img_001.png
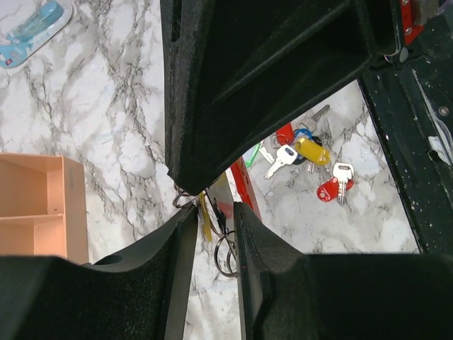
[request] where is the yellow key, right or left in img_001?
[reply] right
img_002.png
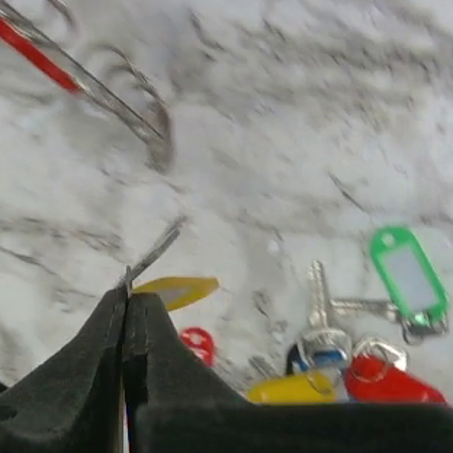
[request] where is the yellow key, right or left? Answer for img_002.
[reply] right
